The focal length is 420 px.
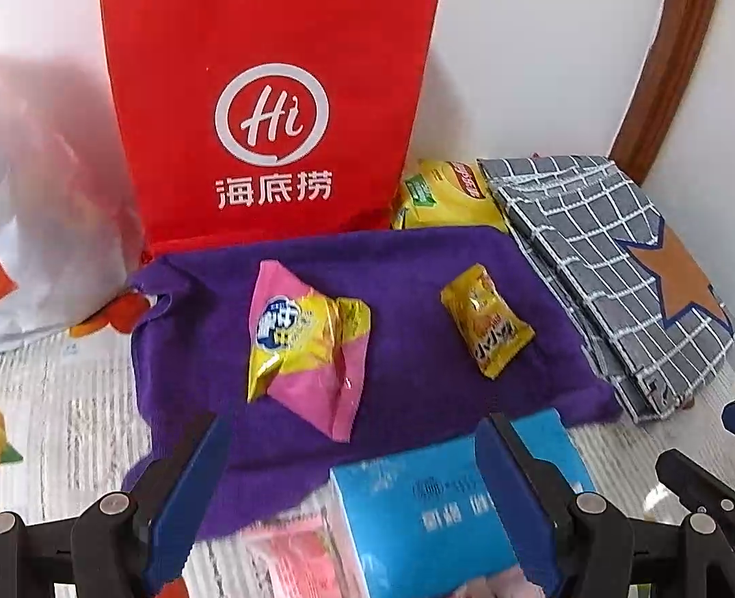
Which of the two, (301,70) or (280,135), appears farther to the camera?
(280,135)

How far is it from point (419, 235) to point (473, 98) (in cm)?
19.9

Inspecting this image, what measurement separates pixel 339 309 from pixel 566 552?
0.247 m

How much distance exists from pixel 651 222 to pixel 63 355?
0.683 metres

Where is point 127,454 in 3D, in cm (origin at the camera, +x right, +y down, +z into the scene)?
(-16.9, 10.9, 24.7)

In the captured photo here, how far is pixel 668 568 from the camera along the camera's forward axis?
0.056m

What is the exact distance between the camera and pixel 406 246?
1.304 feet

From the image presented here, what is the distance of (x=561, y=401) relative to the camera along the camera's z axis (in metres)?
0.283

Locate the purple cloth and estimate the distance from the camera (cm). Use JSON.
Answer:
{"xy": [408, 280], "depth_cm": 39.0}

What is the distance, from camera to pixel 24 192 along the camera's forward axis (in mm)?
207

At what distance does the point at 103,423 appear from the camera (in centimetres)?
25.8

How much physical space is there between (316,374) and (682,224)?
0.629 meters

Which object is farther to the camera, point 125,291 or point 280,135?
point 125,291

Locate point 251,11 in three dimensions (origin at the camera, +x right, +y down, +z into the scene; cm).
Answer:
(-7.1, -18.3, 21.4)

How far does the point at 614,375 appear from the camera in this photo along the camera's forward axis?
1.097 feet

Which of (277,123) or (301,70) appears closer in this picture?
(301,70)

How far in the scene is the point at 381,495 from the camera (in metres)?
0.202

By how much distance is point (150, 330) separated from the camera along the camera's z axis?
278 millimetres
